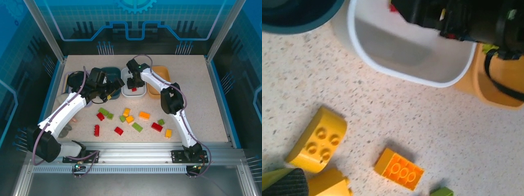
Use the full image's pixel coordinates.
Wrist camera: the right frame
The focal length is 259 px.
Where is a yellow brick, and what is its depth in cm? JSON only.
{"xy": [317, 140], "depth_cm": 24.9}
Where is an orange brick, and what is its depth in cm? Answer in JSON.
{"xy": [399, 169], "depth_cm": 32.0}
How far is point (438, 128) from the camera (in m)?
0.388
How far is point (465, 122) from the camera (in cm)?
42.8
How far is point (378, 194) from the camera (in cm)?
33.3
